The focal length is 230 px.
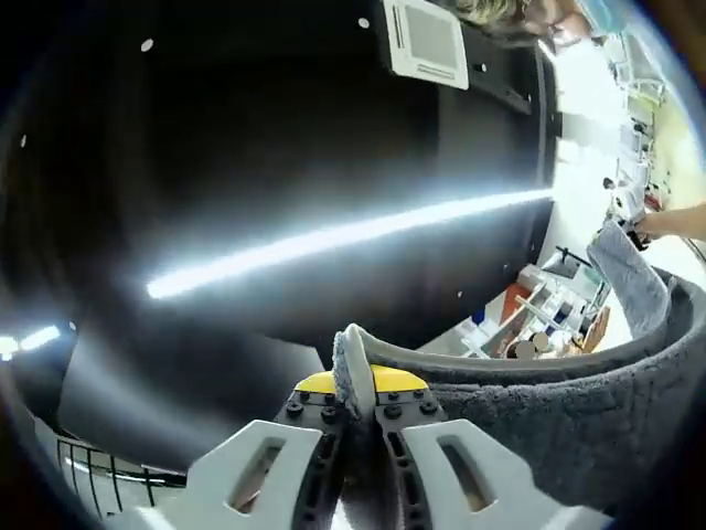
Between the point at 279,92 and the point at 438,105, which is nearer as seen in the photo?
the point at 279,92

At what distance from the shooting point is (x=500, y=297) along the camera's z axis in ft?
13.41

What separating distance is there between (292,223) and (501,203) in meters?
2.86

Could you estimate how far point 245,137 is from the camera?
1244mm

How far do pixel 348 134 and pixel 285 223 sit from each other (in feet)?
2.71

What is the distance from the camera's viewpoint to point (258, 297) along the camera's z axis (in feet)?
6.09

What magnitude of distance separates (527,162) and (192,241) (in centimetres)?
451.3

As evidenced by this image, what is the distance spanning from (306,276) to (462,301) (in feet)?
8.50

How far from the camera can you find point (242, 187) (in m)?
1.39

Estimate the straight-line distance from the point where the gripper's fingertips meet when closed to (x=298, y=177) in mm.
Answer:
1636

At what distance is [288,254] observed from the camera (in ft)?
5.66

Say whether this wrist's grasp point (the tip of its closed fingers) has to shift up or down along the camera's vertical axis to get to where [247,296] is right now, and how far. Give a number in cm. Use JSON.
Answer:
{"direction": "down", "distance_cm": 21.4}

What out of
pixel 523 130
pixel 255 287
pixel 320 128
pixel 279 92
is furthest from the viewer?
pixel 523 130

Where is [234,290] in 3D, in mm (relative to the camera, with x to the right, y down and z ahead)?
(-1010, 213, 1720)

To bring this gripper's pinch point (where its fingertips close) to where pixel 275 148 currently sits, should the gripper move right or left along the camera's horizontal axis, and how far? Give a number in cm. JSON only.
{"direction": "left", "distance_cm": 55.7}

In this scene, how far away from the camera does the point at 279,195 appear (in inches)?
60.95

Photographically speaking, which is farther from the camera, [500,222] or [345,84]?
[500,222]

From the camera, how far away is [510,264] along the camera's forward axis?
12.363ft

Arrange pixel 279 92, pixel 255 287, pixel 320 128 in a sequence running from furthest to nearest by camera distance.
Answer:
pixel 255 287 → pixel 320 128 → pixel 279 92

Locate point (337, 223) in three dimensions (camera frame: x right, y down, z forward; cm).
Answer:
(-16.4, -33.2, 185.3)

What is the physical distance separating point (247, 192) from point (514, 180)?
11.526ft

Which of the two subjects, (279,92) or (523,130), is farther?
(523,130)

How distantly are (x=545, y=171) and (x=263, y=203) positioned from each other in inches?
193.84

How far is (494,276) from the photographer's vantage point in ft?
11.90

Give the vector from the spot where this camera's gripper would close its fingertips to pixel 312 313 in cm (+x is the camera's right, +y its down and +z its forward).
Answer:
(-43.0, 41.3, 207.3)

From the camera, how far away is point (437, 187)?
2173mm

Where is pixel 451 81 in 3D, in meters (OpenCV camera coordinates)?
(0.858, -1.671, 1.498)
